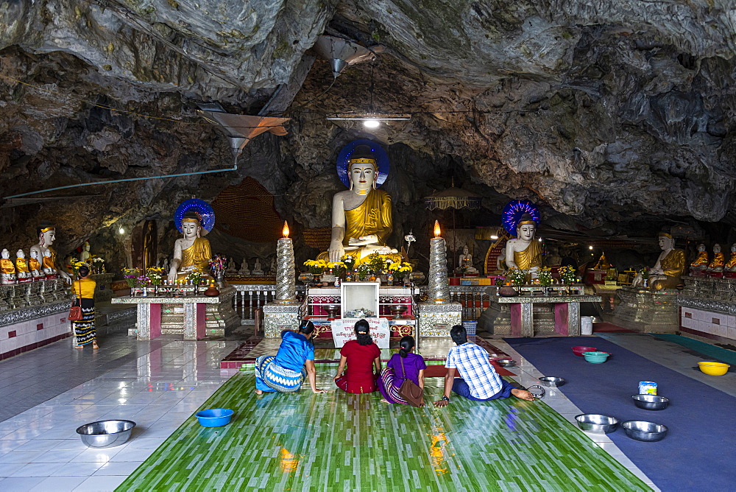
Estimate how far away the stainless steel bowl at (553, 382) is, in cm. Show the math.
Edges: (538, 379), (565, 381)
True size ≈ 34.0 cm
Size in pixels = √((565 − 538)² + (381 − 379)²) = 27 px
Focal length ≈ 570 px
Distance from the camera = focal length × true size ÷ size in pixels = 570 × 34.0 ÷ 27 = 717.8 cm
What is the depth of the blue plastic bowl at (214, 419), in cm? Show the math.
Edges: (195, 415), (233, 412)
True size ≈ 37.6 cm
Size in pixels = √((233 − 195)² + (415 − 412)²) = 38 px
Distance from the camera = focal length × true size ÷ size in pixels = 570 × 37.6 ÷ 38 = 564.0 cm
